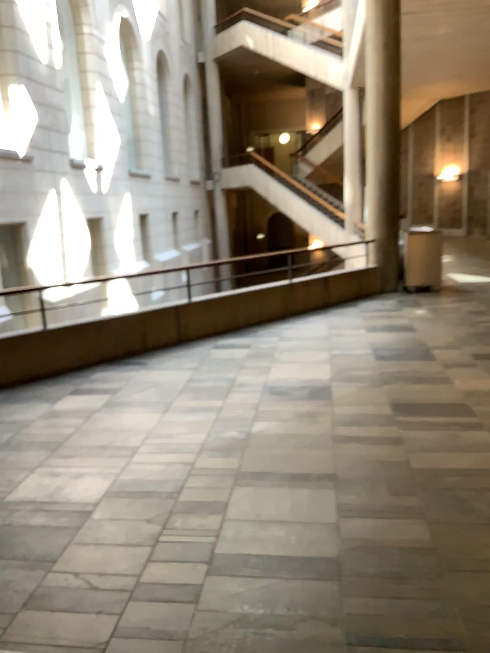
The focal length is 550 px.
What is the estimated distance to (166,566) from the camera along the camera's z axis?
2545mm

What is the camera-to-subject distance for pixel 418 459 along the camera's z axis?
11.3ft

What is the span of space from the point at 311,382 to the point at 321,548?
7.97 ft

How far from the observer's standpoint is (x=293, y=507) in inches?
117

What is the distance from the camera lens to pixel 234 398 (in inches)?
185

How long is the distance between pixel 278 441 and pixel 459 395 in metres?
1.69

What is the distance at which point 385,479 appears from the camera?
3.20 m

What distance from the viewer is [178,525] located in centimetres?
287

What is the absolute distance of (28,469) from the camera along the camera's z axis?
3.56 metres

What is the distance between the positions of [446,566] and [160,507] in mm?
1492

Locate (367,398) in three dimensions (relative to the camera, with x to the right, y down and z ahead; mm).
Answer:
(1018, 648, 4523)

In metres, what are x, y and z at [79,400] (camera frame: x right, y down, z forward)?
(-1.44, 0.71, 4.80)

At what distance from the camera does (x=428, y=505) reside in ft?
9.59

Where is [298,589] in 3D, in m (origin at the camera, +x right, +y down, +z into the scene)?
(0.23, 1.16, 2.35)

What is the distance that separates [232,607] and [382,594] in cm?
63

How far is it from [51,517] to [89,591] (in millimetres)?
711

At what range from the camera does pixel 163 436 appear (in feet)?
13.1
